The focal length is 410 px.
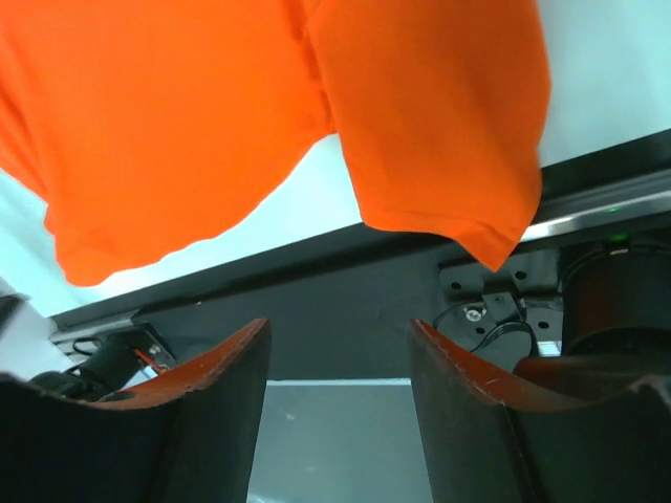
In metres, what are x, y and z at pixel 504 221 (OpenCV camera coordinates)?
(0.092, -0.019, 0.229)

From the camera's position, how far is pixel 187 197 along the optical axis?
1.131 ft

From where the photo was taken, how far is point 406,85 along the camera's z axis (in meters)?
0.20

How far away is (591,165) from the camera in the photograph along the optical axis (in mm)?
198

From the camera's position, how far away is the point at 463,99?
196 mm

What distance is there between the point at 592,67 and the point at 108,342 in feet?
2.07

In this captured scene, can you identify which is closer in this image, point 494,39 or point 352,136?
point 494,39

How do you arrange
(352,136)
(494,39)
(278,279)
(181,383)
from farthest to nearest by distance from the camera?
(278,279)
(352,136)
(494,39)
(181,383)

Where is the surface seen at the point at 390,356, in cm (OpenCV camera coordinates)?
(4.5, 9.1, 36.8)

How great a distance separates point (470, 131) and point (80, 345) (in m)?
0.76

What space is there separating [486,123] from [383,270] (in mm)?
134

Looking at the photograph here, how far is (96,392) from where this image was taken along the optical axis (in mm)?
519

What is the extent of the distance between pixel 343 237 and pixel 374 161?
0.255 feet

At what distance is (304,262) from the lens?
13.39 inches

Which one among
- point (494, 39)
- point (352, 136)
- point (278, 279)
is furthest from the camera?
point (278, 279)

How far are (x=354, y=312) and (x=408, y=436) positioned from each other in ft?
0.62

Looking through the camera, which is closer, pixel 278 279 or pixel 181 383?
pixel 181 383

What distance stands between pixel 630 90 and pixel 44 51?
0.38 metres

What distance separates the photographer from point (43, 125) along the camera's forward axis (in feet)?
1.17

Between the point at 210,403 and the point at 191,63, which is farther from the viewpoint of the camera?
the point at 191,63

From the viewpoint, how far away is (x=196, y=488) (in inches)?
3.09

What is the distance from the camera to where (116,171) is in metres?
0.37

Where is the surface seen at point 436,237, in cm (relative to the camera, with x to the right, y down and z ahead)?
(6.3, -1.2, 26.9)
